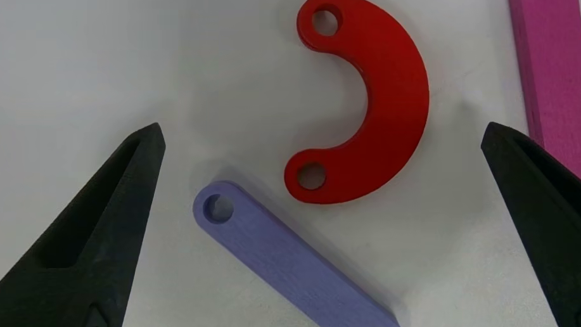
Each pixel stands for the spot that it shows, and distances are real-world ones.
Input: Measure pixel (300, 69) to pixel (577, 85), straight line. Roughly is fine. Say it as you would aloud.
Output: Four inches.
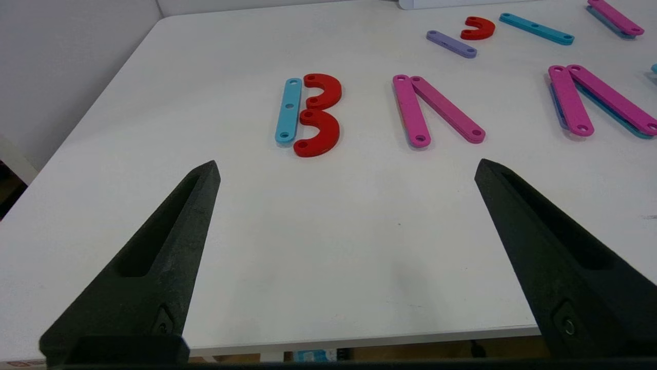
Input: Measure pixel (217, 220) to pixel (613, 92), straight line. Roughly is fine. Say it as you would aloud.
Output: Sixteen inches.
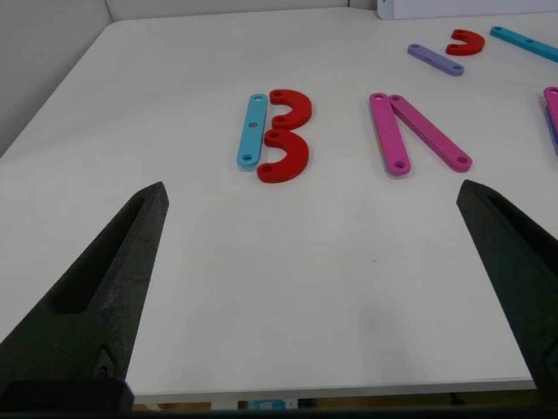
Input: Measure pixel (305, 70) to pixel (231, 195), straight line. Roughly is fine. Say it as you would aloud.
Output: Nine inches.
